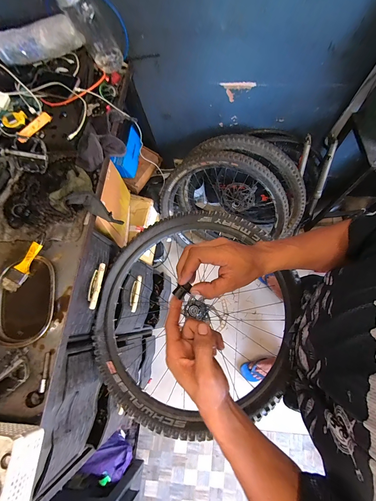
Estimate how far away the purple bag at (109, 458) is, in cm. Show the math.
Edges: (122, 431), (85, 474)
Actual span ≈ 24.8 cm
Apparent span = √((122 - 85)² + (474 - 431)²) = 57 px
Focal length ≈ 230 px
Depth = focal length × actual span / apparent span = 230 × 24.8 / 57 = 100.1 cm
